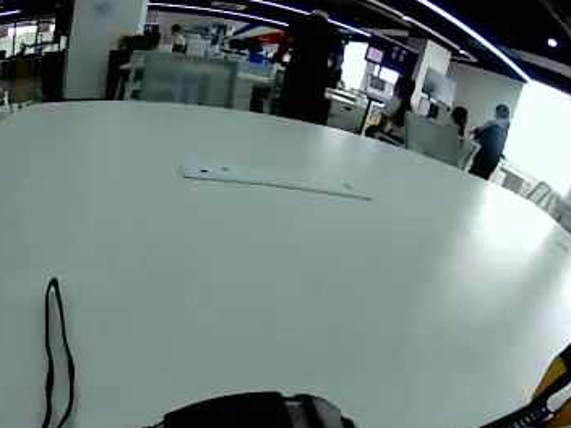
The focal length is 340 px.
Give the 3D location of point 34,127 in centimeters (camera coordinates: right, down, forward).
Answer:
(-50.7, -21.4, 56.2)

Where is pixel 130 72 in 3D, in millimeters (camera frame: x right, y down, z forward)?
(-1333, -1350, 2689)

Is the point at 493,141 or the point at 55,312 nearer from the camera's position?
the point at 55,312

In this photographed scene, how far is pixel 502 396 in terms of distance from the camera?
8.63 inches

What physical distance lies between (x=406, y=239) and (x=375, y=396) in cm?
28.4

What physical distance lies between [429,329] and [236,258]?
0.608 feet

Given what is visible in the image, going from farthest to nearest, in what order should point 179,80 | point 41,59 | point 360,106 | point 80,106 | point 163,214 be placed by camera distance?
point 41,59
point 360,106
point 179,80
point 80,106
point 163,214

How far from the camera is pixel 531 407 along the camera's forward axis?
20.2cm

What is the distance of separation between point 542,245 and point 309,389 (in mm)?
908

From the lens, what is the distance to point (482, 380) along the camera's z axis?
232mm

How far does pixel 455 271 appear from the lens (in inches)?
15.92

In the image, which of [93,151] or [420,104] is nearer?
[93,151]

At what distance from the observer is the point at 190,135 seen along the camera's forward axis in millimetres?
636

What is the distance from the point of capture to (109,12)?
159.19 inches

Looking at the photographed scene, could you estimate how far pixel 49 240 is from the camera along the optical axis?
0.253m

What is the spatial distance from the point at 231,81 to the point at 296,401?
1.666 m

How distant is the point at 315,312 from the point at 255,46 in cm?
637.4

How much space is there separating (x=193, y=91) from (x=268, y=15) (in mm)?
5831

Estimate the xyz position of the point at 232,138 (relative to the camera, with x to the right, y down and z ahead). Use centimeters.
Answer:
(-10.3, -15.4, 67.6)

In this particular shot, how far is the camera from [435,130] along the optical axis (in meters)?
1.536

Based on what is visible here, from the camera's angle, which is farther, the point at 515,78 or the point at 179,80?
the point at 515,78

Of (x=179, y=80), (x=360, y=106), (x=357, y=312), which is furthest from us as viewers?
(x=360, y=106)

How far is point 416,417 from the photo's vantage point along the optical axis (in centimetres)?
18.5
